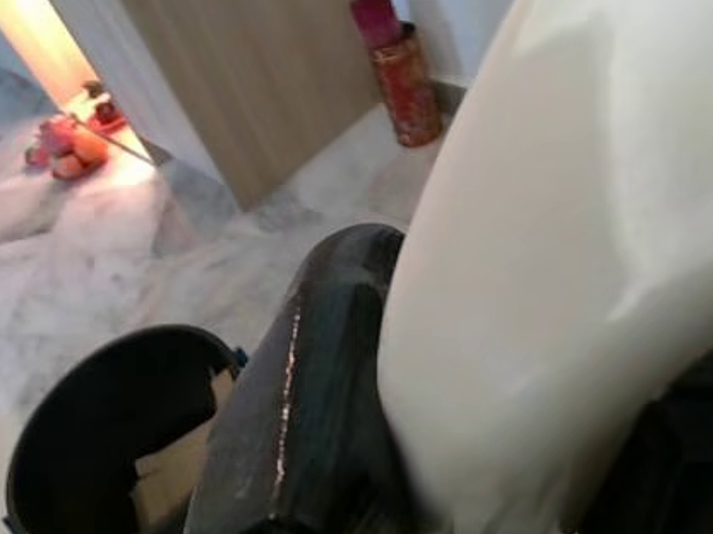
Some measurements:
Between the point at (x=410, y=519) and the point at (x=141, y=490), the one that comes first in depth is the point at (x=410, y=519).
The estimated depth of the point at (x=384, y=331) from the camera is 64 millimeters.
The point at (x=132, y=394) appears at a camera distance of 882 millimeters.
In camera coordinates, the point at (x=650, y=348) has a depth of 68 millimeters.
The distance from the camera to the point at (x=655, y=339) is 68 millimeters.
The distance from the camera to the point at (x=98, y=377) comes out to 854 millimeters.
